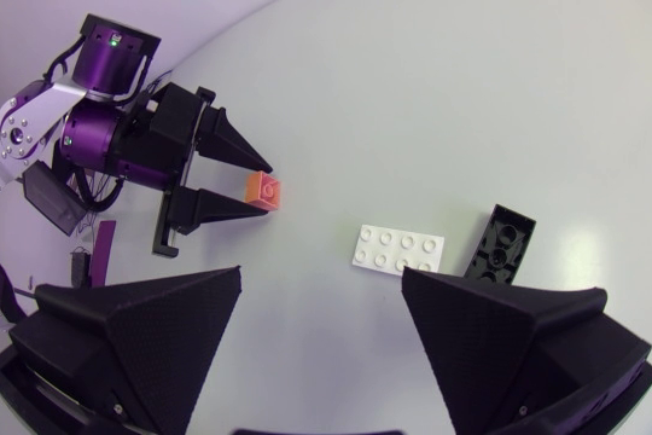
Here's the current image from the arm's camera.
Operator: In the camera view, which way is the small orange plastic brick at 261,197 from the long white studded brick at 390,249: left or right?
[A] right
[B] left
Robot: [B]
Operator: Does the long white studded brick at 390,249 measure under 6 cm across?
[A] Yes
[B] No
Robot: [A]
